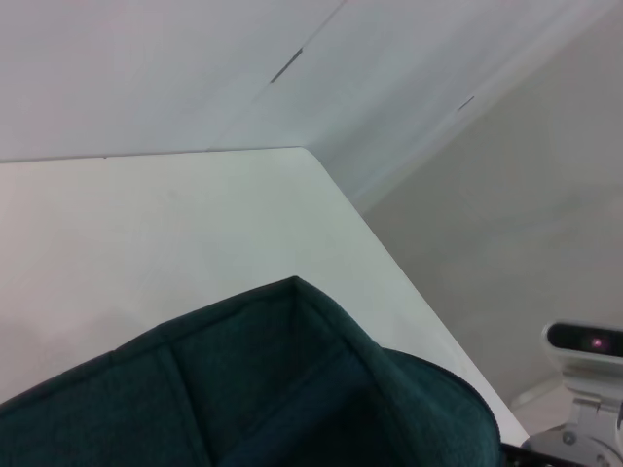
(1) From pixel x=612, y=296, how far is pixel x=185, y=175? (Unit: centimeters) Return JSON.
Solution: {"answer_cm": 120.8}
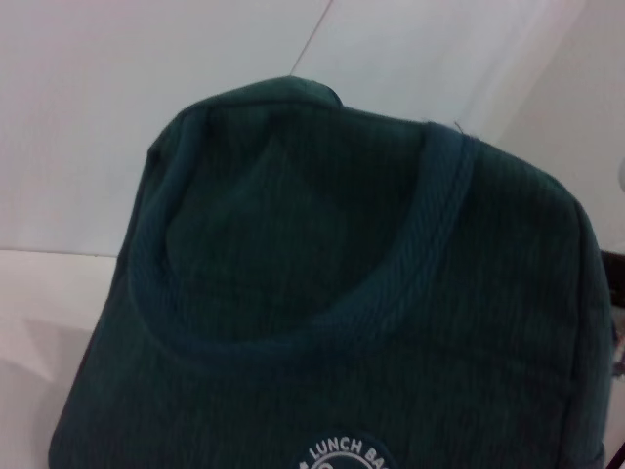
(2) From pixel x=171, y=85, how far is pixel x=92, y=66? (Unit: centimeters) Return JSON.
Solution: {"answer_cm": 7.9}
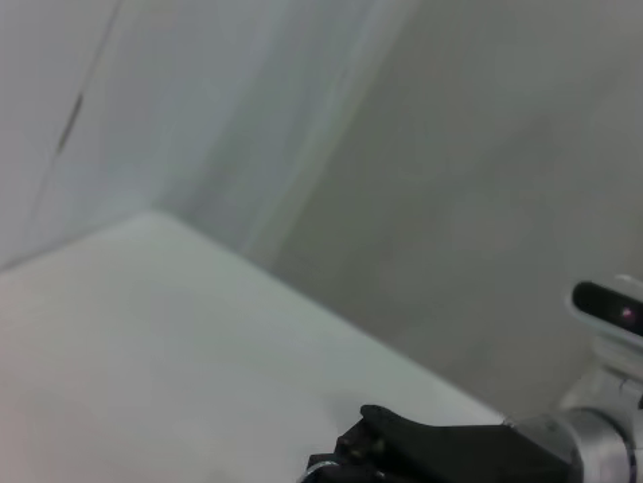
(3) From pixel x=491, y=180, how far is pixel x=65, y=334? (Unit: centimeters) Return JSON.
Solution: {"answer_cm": 105.7}
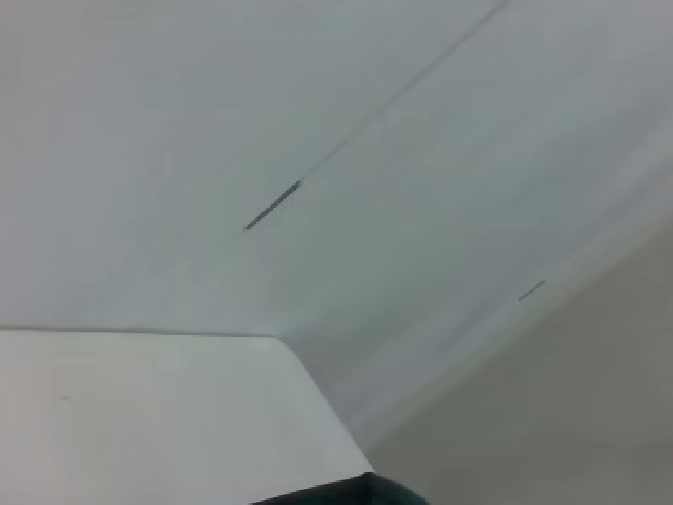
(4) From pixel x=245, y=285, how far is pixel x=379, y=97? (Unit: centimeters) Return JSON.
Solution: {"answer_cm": 18.4}
